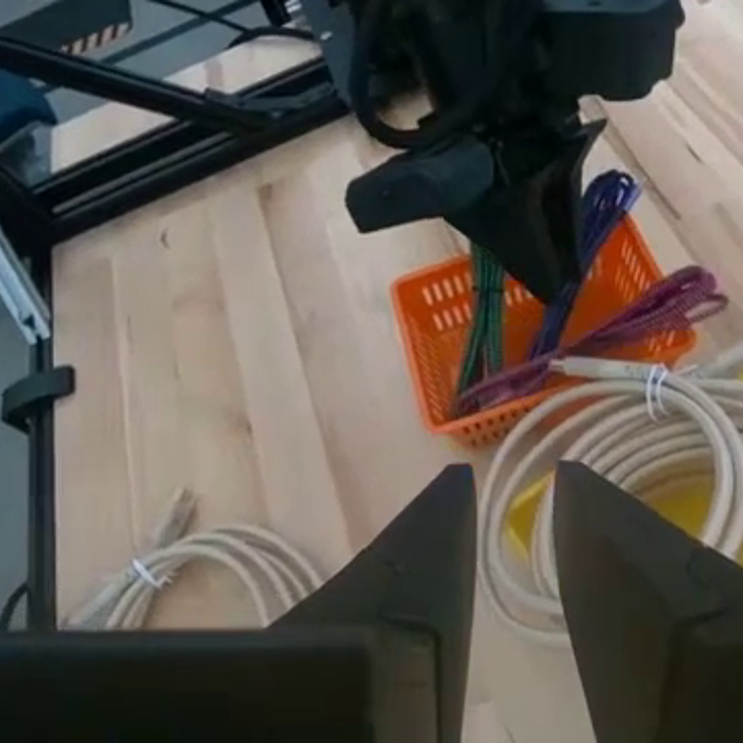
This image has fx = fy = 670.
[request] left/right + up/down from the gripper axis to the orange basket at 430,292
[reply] Left: 2.7 cm, down: 4.4 cm.
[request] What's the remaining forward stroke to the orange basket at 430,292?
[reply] ~32.1 cm.
